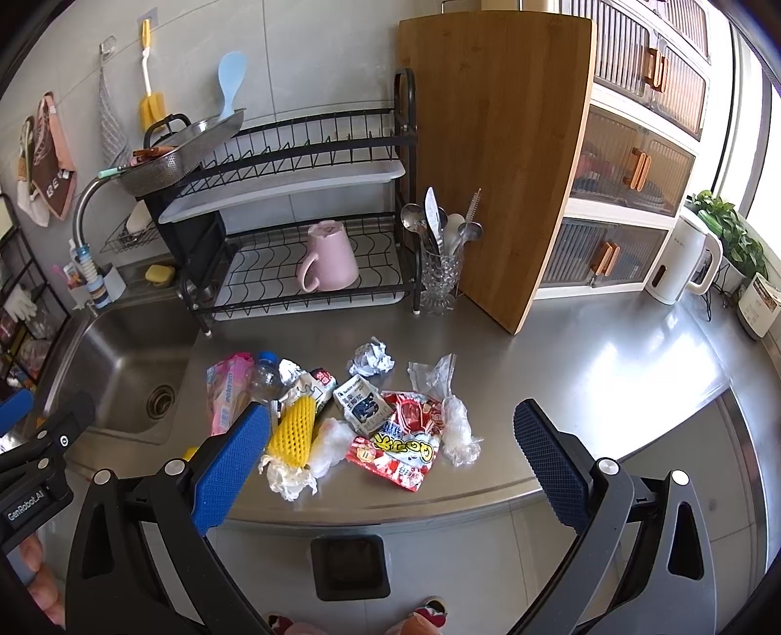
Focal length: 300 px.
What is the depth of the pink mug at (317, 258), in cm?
50.7
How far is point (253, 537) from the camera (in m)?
0.86
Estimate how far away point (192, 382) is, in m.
0.44
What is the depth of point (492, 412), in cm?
40.2
